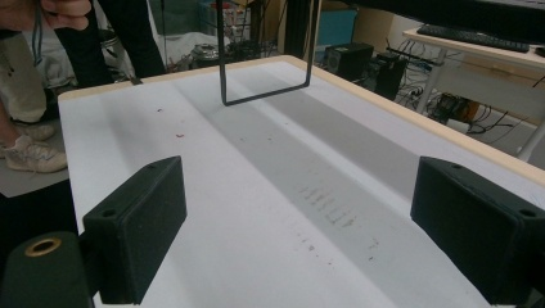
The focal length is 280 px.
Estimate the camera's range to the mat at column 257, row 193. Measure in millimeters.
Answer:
343 millimeters
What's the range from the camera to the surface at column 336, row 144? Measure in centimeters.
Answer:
45.0 centimeters
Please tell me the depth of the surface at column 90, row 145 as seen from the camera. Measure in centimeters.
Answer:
40.8 centimeters
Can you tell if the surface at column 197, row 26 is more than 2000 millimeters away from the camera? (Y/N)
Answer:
Y
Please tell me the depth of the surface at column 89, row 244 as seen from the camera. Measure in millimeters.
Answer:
62 millimeters
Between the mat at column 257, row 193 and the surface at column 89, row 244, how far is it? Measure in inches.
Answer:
11.2 inches
